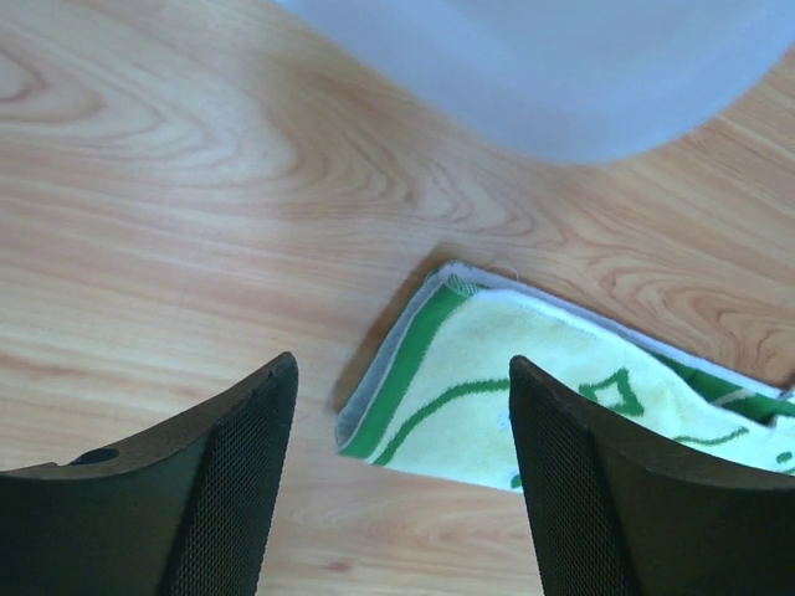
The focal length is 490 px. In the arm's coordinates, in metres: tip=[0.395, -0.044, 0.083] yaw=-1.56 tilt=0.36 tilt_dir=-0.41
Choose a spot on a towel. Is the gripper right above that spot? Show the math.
Towel: pixel (426, 410)
Spot straight below the gripper: (379, 266)
Offset right in the image ≈ 0.022 m
Offset up in the image ≈ -0.077 m
Image right, in the arm's axes = (cos(yaw), sin(yaw)) = (cos(-1.56), sin(-1.56)) = (0.011, -1.000)
Image up, in the arm's axes = (-sin(yaw), cos(yaw)) = (1.000, 0.011)
Move = offset right × image right + offset up × image up = 0.022 × (0.011, -1.000) + (-0.077) × (1.000, 0.011) = (-0.077, -0.023) m
Goal = tip + move = (0.395, -0.044) + (-0.077, -0.023) = (0.318, -0.067) m
Distance to move = √((-0.077)² + (-0.023)²) = 0.080 m
Lined up (within 0.02 m)? 0.080 ≥ 0.02, so no
